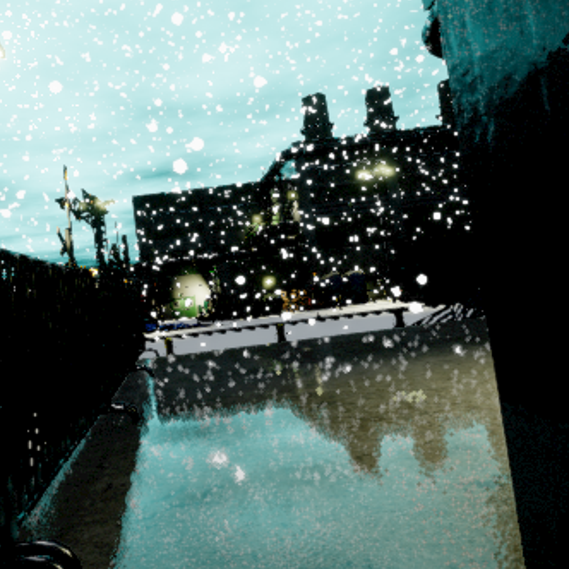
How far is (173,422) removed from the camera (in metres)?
3.37

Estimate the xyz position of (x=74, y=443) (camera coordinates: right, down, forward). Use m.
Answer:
(-0.94, 0.71, 2.35)

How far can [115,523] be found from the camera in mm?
1888

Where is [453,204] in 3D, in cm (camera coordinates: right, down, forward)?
(1464, -727, 5236)

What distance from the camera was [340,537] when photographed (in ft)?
5.60

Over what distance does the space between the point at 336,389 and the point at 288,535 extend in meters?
2.25

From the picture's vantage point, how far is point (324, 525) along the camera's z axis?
5.89ft

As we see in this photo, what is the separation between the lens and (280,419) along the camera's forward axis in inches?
127

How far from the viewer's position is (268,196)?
214 ft

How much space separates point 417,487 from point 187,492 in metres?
0.84

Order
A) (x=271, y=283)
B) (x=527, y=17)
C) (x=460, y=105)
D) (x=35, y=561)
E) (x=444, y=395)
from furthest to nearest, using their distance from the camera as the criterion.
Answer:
1. (x=271, y=283)
2. (x=444, y=395)
3. (x=35, y=561)
4. (x=460, y=105)
5. (x=527, y=17)

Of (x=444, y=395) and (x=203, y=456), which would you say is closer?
(x=203, y=456)

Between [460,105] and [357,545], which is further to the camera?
[357,545]

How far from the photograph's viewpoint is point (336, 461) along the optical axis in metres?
2.40

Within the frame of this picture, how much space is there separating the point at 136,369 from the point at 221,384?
4.07 ft

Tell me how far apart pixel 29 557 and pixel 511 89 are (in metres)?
1.58

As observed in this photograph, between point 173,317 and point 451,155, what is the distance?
1322 inches

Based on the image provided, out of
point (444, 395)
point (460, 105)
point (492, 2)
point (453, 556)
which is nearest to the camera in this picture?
point (492, 2)

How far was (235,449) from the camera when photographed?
8.80 ft

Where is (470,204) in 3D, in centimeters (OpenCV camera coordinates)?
(40, -18, 131)

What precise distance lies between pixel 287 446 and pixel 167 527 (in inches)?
36.7

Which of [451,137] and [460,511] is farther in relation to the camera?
[451,137]

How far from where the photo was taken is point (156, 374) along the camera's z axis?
5.64 metres
